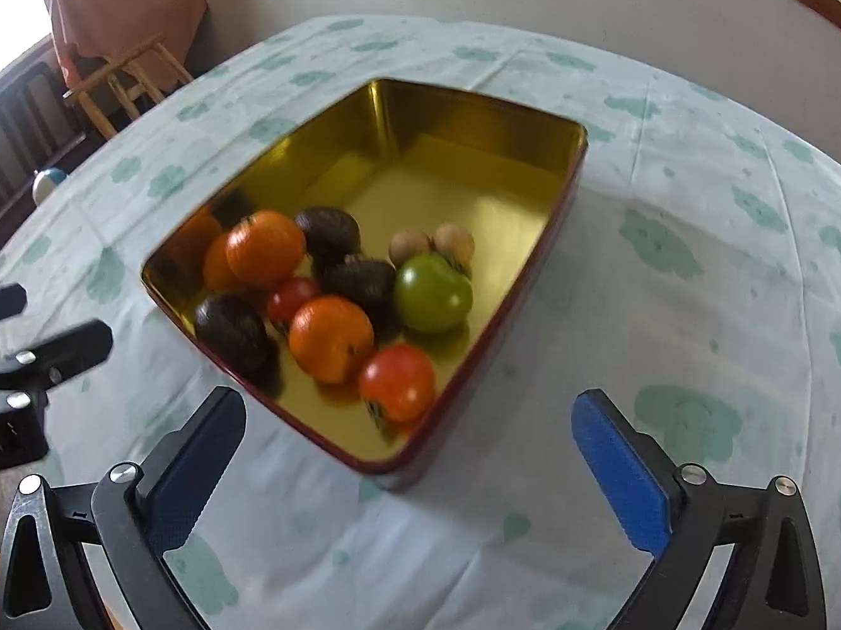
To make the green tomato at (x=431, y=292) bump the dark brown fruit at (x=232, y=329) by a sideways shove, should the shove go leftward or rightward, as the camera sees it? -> leftward
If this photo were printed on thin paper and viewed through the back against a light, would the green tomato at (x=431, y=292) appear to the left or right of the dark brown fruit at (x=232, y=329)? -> left
